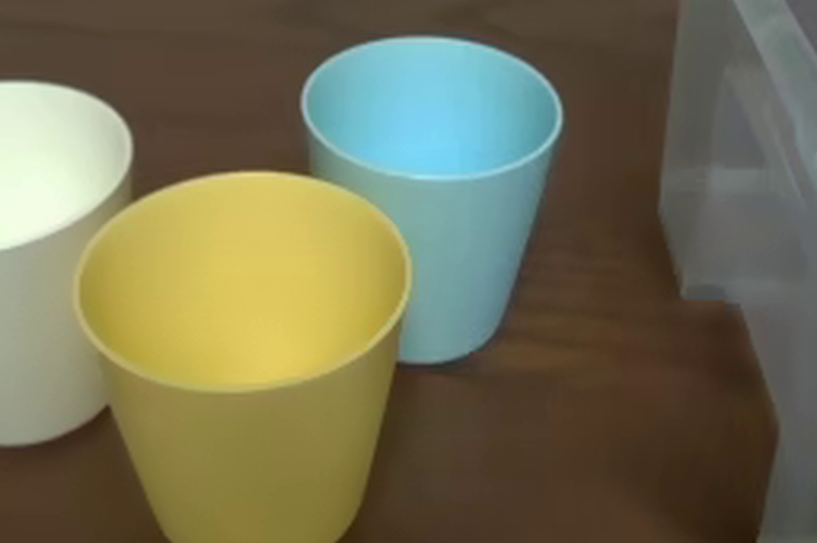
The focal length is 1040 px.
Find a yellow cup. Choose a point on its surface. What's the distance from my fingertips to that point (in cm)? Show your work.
Where the fingertips would meet: pixel (415, 529), depth ~ 9.5 cm
Yellow cup: pixel (244, 276), depth ~ 27.9 cm
Ahead = object depth - fingertip depth = 27.9 - 9.5 = 18.4 cm
Right of the fingertips ~ -4.8 cm
Down from the fingertips ~ -0.3 cm
Straight-line distance = sqrt(ahead**2 + right**2 + down**2) = sqrt(18.4**2 + (-4.8)**2 + (-0.3)**2) = 19.0 cm
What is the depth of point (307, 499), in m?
0.253
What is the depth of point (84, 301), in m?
0.228
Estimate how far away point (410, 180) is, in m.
0.274
